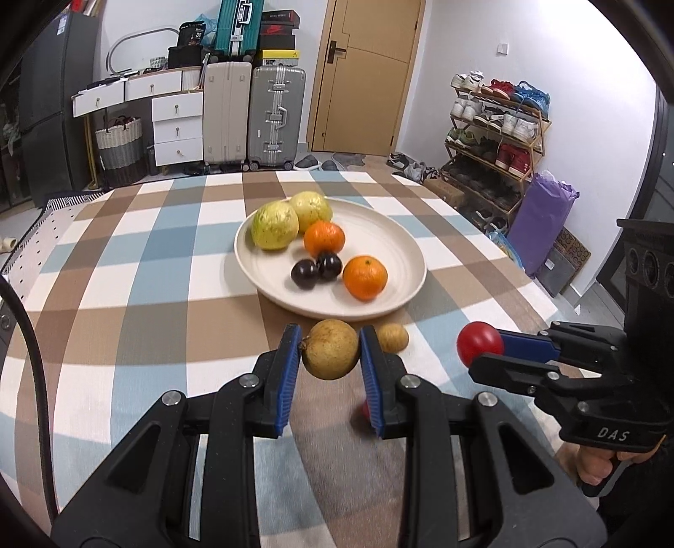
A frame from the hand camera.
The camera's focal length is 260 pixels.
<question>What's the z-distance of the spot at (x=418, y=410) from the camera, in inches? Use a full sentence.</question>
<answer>The spot at (x=418, y=410) is at a depth of 2.6 inches.</answer>
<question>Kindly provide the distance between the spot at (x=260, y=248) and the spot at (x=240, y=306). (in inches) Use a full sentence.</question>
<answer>A string stretched from the spot at (x=260, y=248) to the spot at (x=240, y=306) would measure 3.1 inches.</answer>
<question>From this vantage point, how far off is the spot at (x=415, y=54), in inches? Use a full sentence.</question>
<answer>The spot at (x=415, y=54) appears at a camera distance of 69.3 inches.</answer>
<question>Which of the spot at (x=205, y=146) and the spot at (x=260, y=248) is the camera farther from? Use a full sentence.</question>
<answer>Between the spot at (x=205, y=146) and the spot at (x=260, y=248), the more distant from the lens is the spot at (x=205, y=146).</answer>
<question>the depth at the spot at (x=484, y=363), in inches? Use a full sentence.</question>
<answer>From the lens, the spot at (x=484, y=363) is about 4.5 inches away.</answer>
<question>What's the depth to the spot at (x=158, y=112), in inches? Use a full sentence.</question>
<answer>From the viewpoint of this photo, the spot at (x=158, y=112) is 44.7 inches away.</answer>
